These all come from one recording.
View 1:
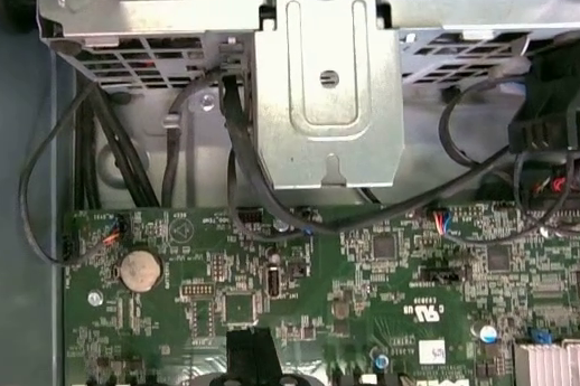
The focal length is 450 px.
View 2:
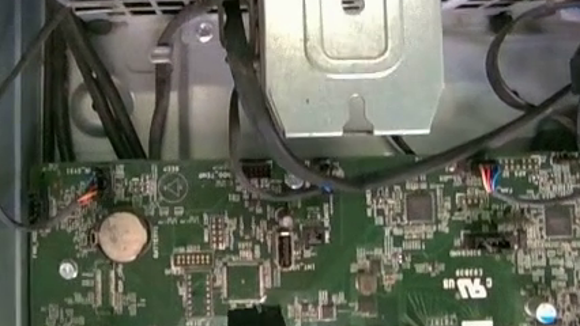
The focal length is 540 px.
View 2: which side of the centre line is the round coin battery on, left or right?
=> Left.
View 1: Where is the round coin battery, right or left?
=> Left.
